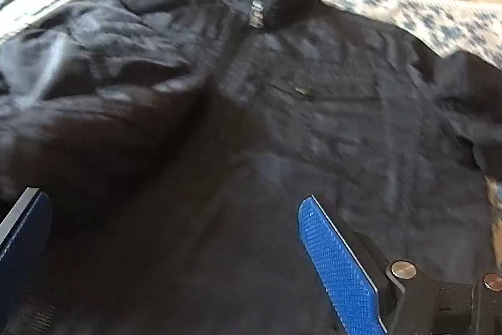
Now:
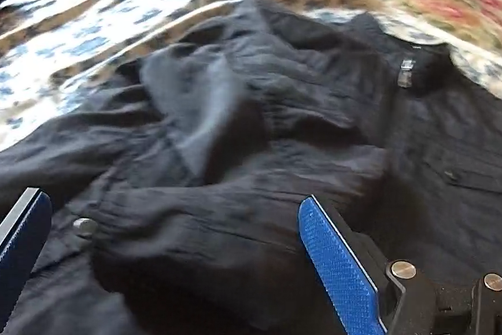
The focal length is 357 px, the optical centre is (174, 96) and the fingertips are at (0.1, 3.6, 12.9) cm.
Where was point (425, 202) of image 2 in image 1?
[266, 117]
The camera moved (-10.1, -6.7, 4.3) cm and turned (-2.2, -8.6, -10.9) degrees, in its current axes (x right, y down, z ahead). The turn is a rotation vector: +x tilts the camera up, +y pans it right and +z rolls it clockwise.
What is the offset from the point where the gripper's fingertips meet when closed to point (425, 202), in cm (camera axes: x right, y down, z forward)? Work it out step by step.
In image 1: (266, 117)
Lens distortion: too large to triangulate
Depth by eye ≈ 24.9 cm
Right of the camera ≈ 22.3 cm
Down from the camera ≈ 9.4 cm
From the fingertips = (right, down, depth) - fingertips = (22.3, 9.4, 24.9) - (0.1, 3.6, 12.9) = (22.2, 5.8, 12.0) cm
Between the fingers? no
